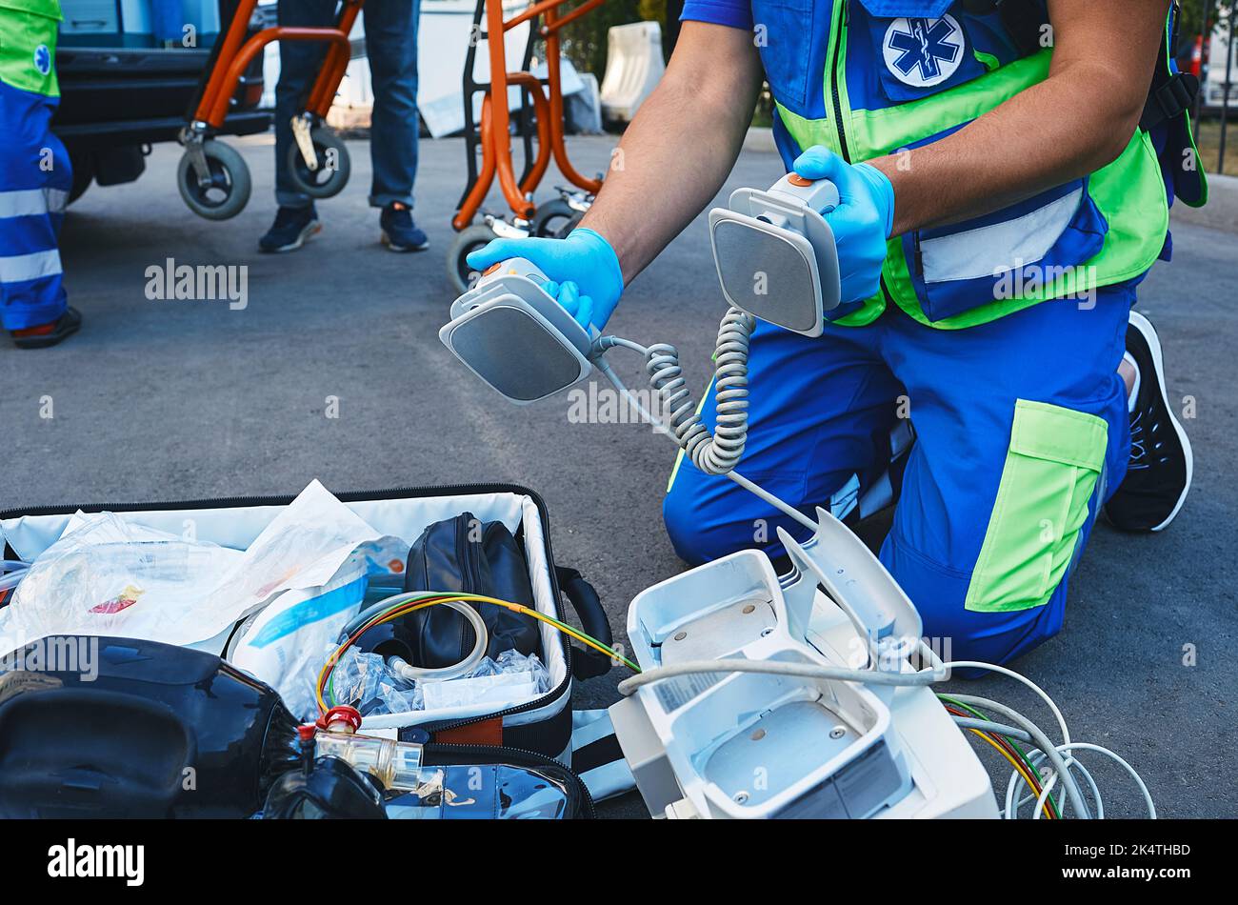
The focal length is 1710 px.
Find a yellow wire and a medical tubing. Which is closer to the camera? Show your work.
Yellow wire: pixel (466, 600), depth ~ 151.0 cm
Medical tubing: pixel (778, 670), depth ~ 124.8 cm
Depths: 124.8 < 151.0
Closer to the camera: medical tubing
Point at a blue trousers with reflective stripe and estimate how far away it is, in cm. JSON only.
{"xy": [946, 459], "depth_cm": 178.7}
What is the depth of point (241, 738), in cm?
119.2
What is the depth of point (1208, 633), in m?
1.835
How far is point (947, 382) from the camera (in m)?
1.796
